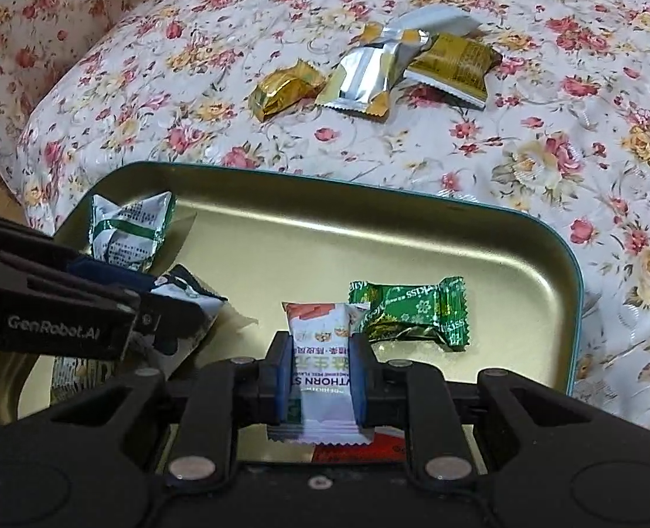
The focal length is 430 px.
whether the spot at column 175, row 255 is farther from the viewer than the green candy seen at column 411, row 314
Yes
whether the gold tin tray seen at column 516, row 251 is farther from the viewer than the spot at column 396, row 79
No
whether the spot at column 388, row 479 is farther from the viewer than the spot at column 632, row 254
No
whether the spot at column 142, row 255 is farther from the viewer than the spot at column 278, row 364
Yes
What's the distance from my viewpoint to the spot at column 44, row 126? Give it in centimetres. Number only.
34.8
Can you estimate how far the spot at column 632, row 254 is from the spot at column 44, row 126? Give it in centimetres. Number only.
47.7
